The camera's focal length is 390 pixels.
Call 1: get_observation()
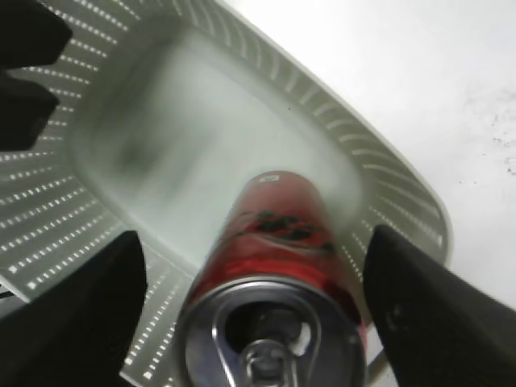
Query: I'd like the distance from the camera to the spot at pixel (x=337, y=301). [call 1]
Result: about 0.098 m
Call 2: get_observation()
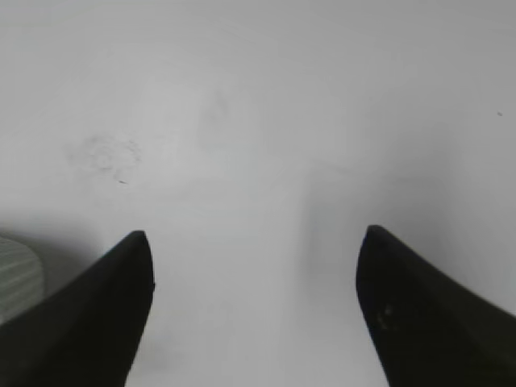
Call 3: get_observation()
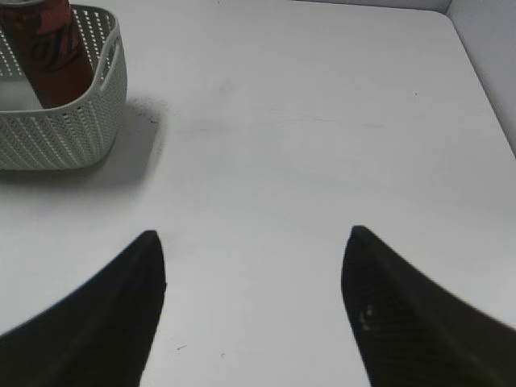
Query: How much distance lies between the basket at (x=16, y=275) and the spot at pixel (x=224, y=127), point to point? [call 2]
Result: about 0.214 m
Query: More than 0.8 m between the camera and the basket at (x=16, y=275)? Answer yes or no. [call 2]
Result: no
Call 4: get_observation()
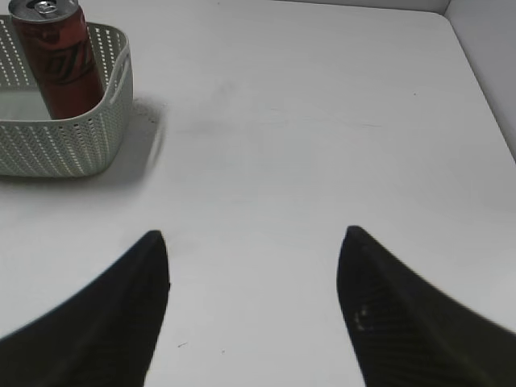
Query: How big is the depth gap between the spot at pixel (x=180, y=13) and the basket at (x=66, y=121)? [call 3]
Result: about 0.278 m
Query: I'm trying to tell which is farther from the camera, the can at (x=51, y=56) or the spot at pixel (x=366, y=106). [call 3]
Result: the spot at pixel (x=366, y=106)
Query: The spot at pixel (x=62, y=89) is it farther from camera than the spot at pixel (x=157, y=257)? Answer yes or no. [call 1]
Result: no
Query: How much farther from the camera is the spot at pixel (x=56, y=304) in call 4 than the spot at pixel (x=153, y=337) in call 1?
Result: 0.092 m
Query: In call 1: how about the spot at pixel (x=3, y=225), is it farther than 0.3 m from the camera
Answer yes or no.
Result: no
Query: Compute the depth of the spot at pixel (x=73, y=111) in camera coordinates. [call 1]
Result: about 0.245 m
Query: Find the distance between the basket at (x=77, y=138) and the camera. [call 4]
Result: about 0.328 m
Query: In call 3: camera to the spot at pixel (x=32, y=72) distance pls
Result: about 0.328 m
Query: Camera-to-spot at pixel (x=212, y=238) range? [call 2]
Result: about 0.348 m
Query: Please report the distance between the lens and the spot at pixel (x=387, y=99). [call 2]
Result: about 0.341 m
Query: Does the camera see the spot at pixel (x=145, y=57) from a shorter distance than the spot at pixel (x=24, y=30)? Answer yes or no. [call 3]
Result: no
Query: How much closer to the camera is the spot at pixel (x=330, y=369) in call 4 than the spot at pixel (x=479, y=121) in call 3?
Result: 0.177 m
